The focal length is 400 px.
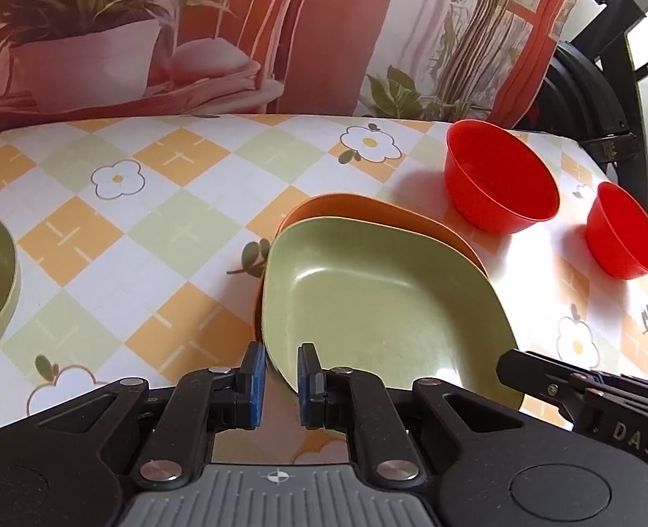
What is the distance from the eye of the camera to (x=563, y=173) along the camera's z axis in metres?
0.449

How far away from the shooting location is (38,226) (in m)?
0.231

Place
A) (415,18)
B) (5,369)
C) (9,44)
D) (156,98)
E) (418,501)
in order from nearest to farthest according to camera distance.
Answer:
(418,501) < (5,369) < (9,44) < (156,98) < (415,18)

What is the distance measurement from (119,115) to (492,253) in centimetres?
38.1

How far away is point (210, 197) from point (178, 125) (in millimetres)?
95

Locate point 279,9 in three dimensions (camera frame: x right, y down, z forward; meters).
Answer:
(-0.040, -0.265, 0.358)

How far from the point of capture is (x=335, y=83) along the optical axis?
19.22 inches

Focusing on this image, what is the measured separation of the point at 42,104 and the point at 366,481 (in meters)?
0.419

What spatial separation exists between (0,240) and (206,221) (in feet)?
0.467

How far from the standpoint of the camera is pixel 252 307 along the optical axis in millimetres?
245

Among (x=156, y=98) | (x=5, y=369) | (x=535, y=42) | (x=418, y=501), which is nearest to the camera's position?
(x=418, y=501)

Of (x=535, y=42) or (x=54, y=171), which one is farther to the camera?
(x=535, y=42)

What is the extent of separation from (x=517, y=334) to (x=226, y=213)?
24.0 cm

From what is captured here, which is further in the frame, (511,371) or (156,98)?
(156,98)

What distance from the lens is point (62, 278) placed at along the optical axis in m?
0.217

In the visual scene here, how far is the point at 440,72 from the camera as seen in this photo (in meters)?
0.546

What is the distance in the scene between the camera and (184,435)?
0.068 metres

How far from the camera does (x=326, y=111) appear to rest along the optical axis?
0.521 meters

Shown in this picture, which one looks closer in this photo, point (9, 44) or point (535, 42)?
point (9, 44)

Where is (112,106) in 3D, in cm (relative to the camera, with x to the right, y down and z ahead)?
(-20.9, -15.9, 34.1)

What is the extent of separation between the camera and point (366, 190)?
32.9 centimetres

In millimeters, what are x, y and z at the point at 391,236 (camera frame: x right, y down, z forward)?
(41, -16, 242)

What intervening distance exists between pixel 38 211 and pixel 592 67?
0.915 m
